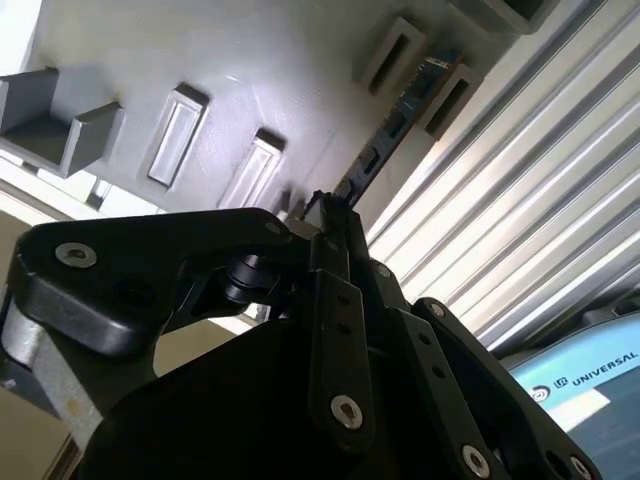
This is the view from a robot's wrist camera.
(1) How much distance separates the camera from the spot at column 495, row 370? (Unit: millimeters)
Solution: around 96 mm
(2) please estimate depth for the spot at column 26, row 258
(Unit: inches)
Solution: around 2.6 in
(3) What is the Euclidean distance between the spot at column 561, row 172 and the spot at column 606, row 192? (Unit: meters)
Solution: around 0.036 m
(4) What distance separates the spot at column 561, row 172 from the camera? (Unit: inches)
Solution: around 9.5 in
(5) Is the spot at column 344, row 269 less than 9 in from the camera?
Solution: yes
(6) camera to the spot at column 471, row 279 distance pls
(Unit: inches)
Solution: around 11.0 in
